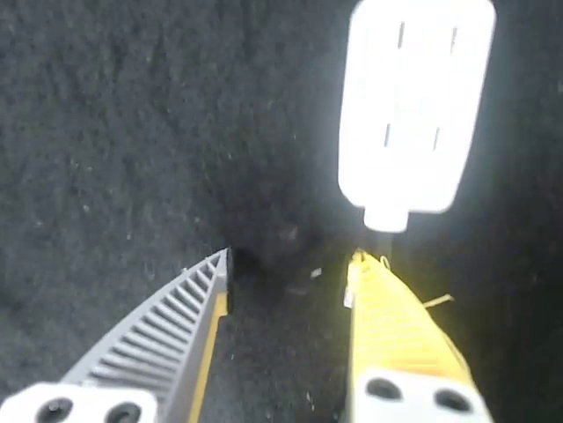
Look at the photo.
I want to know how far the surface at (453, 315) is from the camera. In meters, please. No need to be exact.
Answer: 0.13 m
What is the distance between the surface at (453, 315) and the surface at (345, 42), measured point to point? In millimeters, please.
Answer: 92 mm
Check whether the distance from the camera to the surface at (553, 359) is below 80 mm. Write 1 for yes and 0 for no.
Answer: 0
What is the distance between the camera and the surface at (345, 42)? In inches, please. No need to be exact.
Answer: 5 in
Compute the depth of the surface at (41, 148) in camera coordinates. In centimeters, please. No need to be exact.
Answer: 13 cm
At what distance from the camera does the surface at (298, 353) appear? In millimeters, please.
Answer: 133 mm
